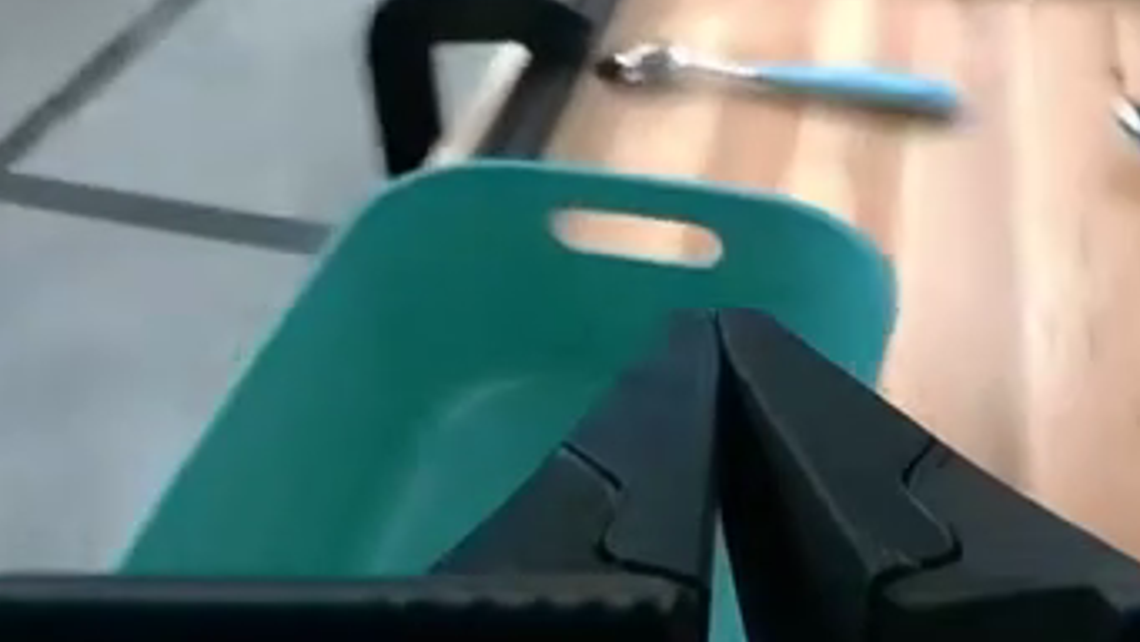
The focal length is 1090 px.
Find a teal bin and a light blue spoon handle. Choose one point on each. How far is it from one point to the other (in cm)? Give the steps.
Teal bin: pixel (463, 329), depth ≈ 32.3 cm
Light blue spoon handle: pixel (870, 88), depth ≈ 45.3 cm
Offset across the image ≈ 17.2 cm
Depth offset = 45.3 − 32.3 = 13.0 cm
Straight-line distance = √(offset across the image² + depth offset²) = √(17.2² + 13.0²) = 21.6 cm
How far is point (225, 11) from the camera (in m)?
2.217
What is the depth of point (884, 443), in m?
0.074
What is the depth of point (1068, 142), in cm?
43.4
